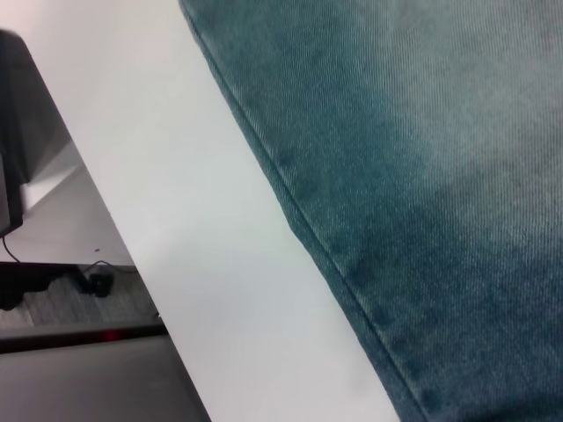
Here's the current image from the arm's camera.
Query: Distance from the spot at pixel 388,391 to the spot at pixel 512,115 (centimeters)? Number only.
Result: 11.9
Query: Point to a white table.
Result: 221,263
